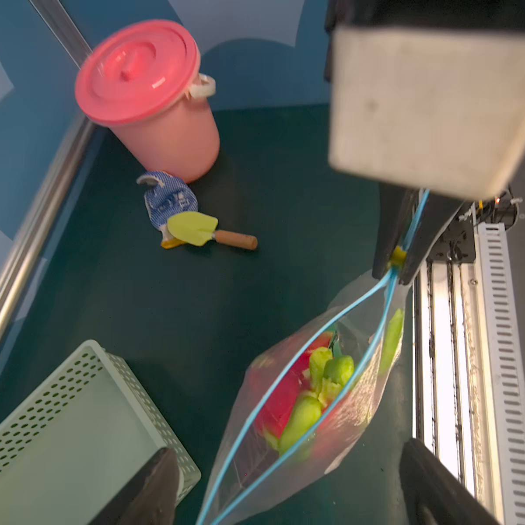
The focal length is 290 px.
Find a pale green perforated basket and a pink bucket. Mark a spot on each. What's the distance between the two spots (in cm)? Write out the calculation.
Pale green perforated basket: at (83, 432), depth ≈ 45.9 cm
Pink bucket: at (145, 92), depth ≈ 45.6 cm
Difference in the image plane ≈ 50.6 cm
Depth difference = 45.9 − 45.6 = 0.3 cm
Straight-line distance = √(difference in the image plane² + depth difference²) = √(50.6² + 0.3²) = 50.6 cm
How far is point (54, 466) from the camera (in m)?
0.447
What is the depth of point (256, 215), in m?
0.563
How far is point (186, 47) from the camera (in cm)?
46.8
